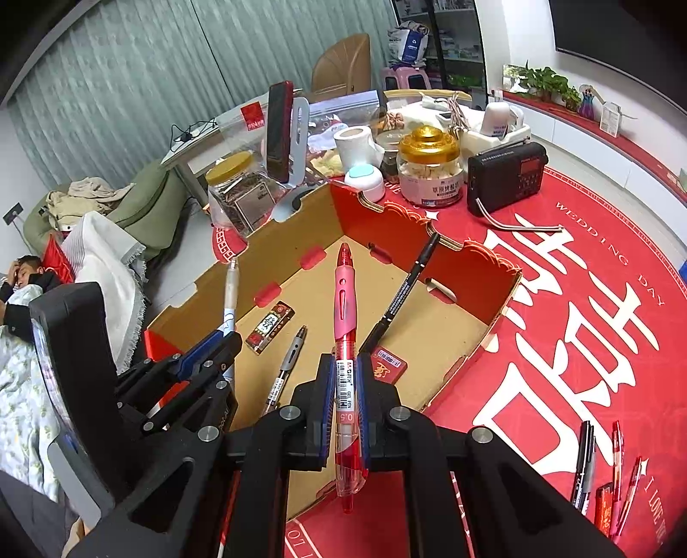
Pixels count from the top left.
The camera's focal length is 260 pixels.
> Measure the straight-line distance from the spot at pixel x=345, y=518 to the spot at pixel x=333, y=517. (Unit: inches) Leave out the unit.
0.4
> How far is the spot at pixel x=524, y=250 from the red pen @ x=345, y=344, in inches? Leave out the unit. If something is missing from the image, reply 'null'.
11.5
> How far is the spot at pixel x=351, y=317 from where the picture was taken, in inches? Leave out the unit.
5.1
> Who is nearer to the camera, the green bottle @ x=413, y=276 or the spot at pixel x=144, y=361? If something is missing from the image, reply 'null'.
null
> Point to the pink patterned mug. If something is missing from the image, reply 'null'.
null
